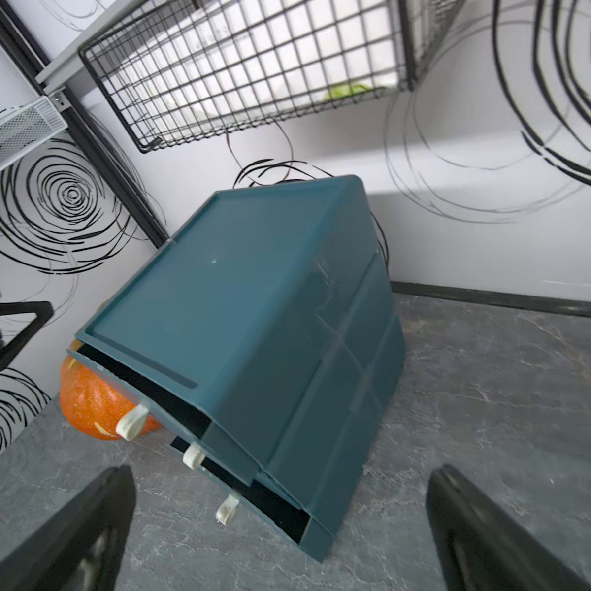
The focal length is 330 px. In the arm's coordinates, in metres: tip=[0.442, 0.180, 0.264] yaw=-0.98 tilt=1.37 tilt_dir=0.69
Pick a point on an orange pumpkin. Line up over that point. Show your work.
Orange pumpkin: pixel (94, 405)
Where the gripper would land: below the image
Gap right in the image ≈ -0.323 m
Gap up in the image ≈ 0.196 m
Image right, in the arm's axes = (cos(yaw), sin(yaw)) = (cos(-0.98), sin(-0.98)) = (0.557, -0.830)
Image up, in the arm's axes = (-sin(yaw), cos(yaw)) = (0.830, 0.557)
Move = gap right × image right + gap up × image up = -0.323 × (0.557, -0.830) + 0.196 × (0.830, 0.557) = (-0.017, 0.377) m
Target = tip + move = (0.442, 0.180) + (-0.017, 0.377) = (0.425, 0.557) m
Length of the move = √((-0.017)² + 0.377²) = 0.377 m
Already lined up (within 0.02 m)? 0.377 ≥ 0.02, so no
